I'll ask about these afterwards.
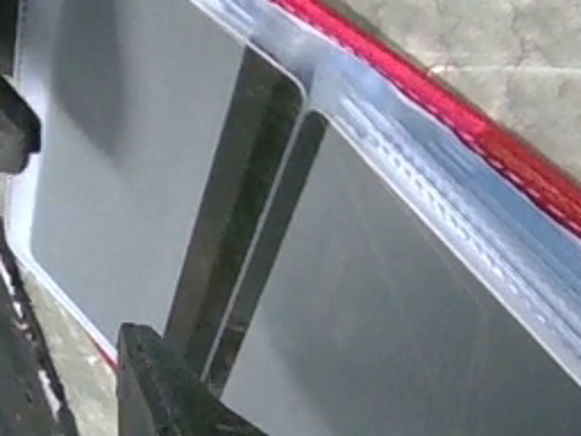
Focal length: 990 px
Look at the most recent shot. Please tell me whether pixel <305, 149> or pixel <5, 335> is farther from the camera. Pixel <5, 335>.
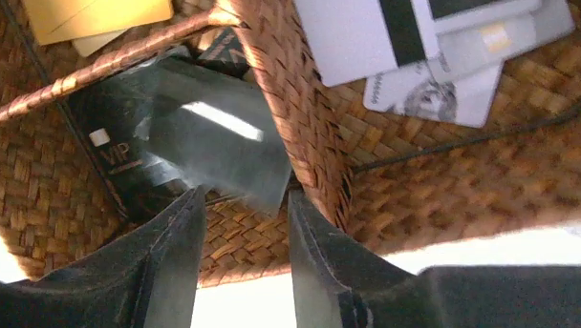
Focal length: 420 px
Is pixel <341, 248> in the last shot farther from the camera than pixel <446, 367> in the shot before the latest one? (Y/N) N.
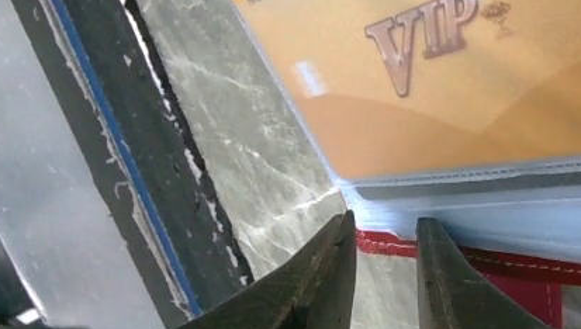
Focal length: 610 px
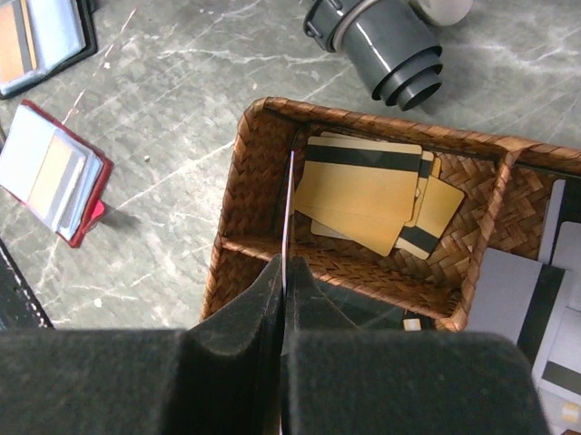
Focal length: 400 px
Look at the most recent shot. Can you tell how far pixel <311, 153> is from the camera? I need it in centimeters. Approx. 30.4 cm.
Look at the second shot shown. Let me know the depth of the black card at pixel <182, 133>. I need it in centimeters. Approx. 21.7 cm.
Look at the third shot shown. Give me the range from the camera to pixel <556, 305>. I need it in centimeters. Approx. 12.6 cm.
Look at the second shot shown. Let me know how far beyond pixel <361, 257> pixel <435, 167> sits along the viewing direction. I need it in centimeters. Approx. 10.6 cm.
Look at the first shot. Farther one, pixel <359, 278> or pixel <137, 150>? Pixel <137, 150>.
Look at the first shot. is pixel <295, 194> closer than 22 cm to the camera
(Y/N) Y.
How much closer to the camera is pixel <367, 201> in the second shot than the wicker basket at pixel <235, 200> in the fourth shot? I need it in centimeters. 7.3 cm.
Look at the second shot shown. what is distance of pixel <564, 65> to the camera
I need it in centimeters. Approx. 17.6 cm.
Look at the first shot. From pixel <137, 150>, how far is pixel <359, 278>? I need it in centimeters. Approx. 5.2 cm.
